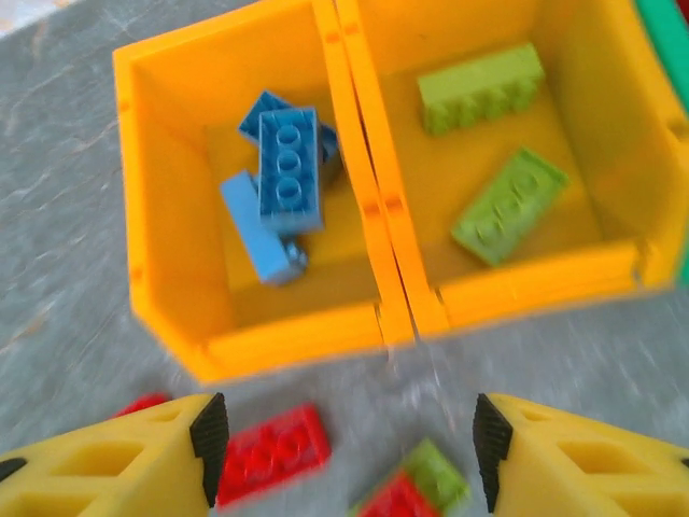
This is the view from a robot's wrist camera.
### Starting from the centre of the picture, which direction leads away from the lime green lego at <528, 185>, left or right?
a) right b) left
b)

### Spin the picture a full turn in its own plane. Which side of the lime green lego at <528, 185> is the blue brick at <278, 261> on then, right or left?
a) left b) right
a)

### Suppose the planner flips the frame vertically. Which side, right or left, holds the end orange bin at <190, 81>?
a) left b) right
a)

